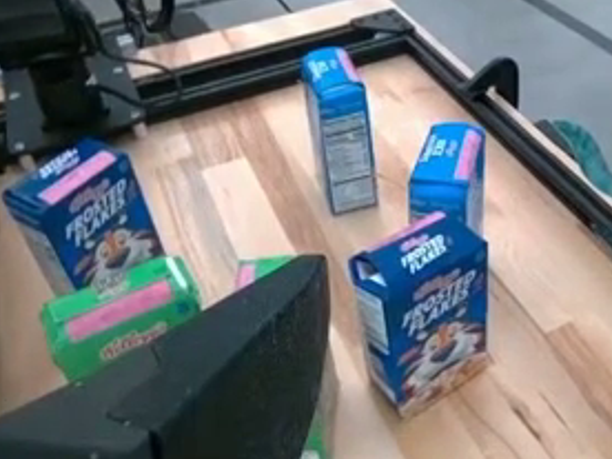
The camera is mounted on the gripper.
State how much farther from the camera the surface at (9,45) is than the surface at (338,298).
137 millimeters more distance.

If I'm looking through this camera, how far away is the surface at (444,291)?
424 millimeters.

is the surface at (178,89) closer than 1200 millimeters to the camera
Yes.

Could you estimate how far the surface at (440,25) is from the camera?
About 2767 millimeters from the camera.

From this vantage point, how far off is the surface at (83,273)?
Estimated at 548 millimeters.

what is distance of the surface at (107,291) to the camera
425 millimeters from the camera.

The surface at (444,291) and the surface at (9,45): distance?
Approximately 491 millimeters.

